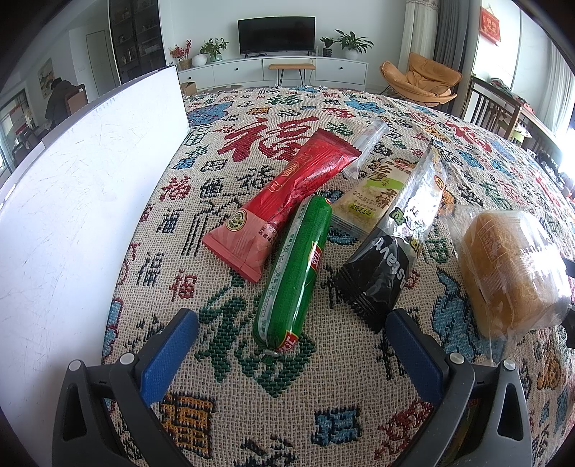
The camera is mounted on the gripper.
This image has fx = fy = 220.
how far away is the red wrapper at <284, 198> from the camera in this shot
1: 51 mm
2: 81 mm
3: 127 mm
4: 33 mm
3
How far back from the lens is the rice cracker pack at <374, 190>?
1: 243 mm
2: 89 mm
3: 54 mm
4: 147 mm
4
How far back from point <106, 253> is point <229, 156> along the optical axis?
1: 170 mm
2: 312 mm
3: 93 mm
3
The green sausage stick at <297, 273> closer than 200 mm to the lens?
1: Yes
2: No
1
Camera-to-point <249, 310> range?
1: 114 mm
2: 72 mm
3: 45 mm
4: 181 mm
1
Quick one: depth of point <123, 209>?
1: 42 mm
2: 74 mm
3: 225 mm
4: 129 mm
4
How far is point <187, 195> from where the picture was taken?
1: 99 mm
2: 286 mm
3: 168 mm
3
